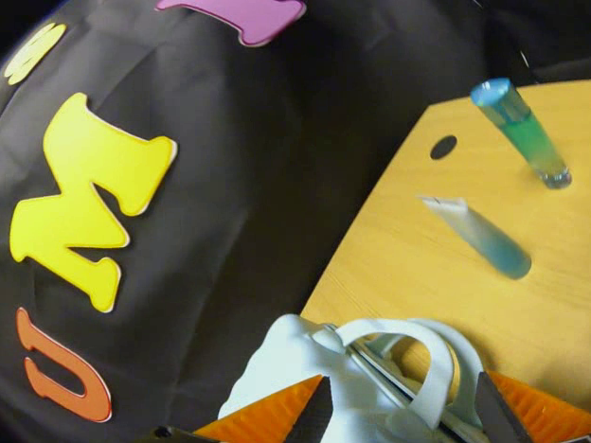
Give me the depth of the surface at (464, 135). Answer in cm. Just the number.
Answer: 38.4
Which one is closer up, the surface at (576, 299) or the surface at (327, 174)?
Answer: surface at (576, 299)
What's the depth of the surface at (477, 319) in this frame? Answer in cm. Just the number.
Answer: 20.7
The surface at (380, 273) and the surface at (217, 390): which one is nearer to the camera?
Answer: surface at (380, 273)
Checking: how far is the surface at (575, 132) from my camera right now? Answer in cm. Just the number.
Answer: 21.4
